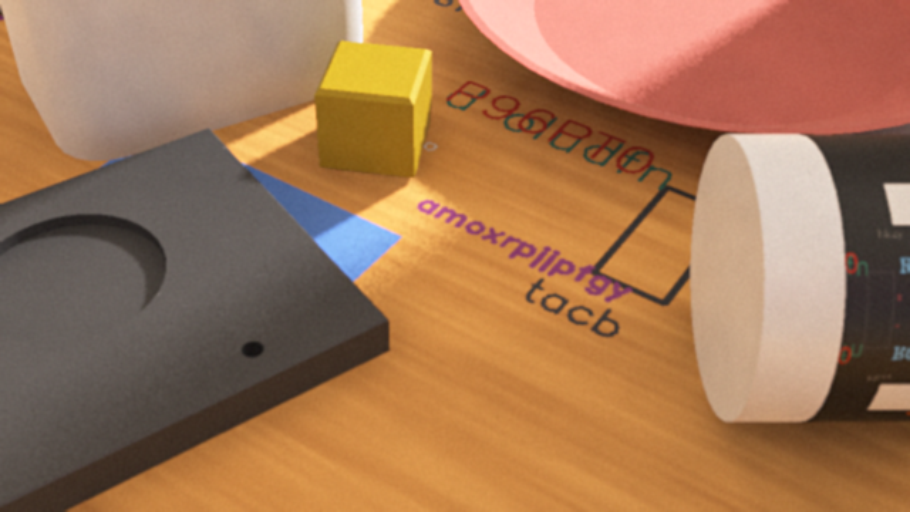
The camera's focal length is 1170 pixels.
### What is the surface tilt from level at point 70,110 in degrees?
89

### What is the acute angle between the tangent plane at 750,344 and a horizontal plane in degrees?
90

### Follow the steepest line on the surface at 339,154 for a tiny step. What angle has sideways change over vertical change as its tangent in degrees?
0

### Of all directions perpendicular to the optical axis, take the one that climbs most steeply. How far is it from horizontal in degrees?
48

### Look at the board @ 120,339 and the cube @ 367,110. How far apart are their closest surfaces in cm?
2

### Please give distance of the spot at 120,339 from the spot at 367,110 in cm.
9

